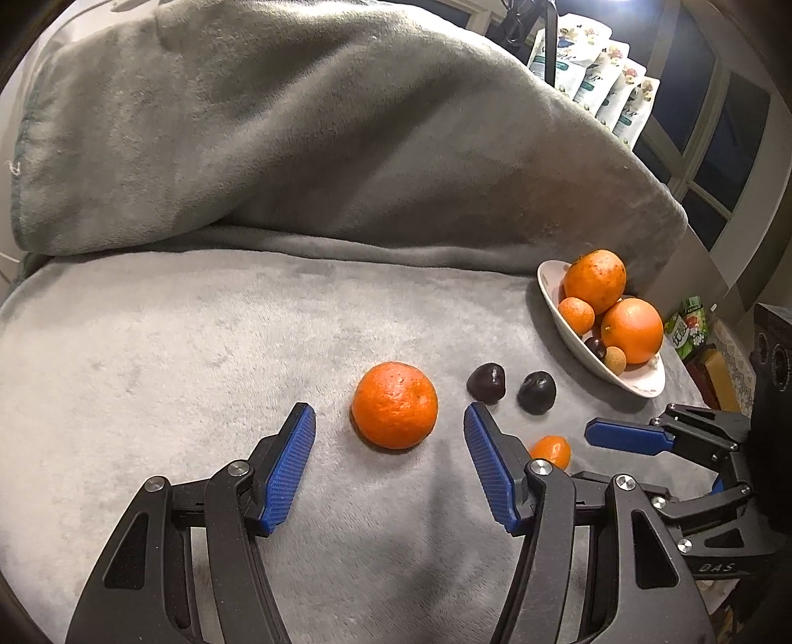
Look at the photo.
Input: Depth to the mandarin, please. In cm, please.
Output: 12.5
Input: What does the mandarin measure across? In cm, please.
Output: 3.9
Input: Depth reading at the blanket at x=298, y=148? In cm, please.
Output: 16.1
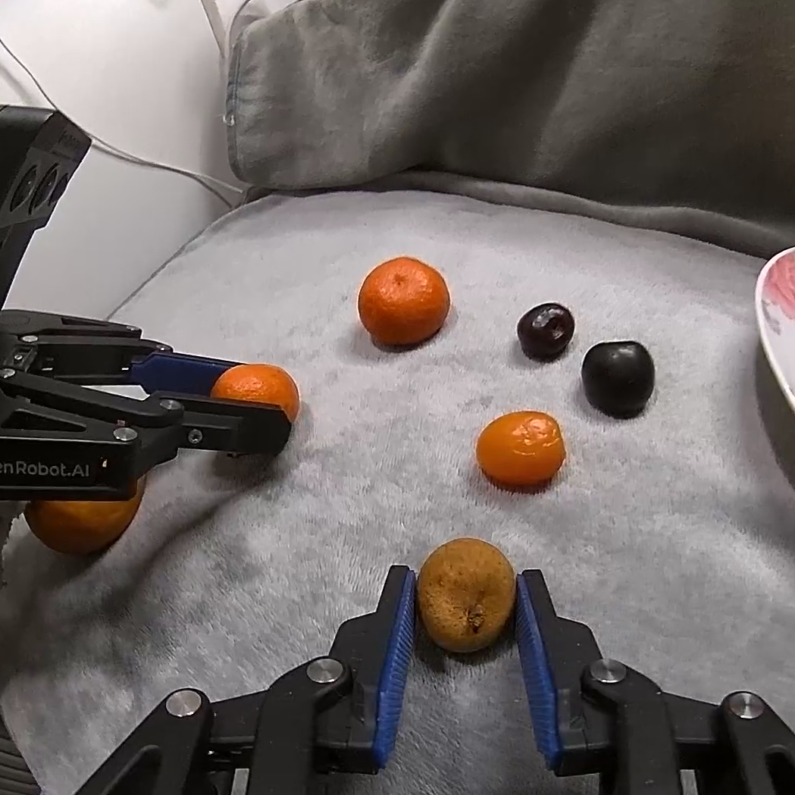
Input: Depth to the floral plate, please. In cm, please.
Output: 14.8
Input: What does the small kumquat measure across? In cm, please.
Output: 2.8
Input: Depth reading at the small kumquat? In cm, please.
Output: 14.0
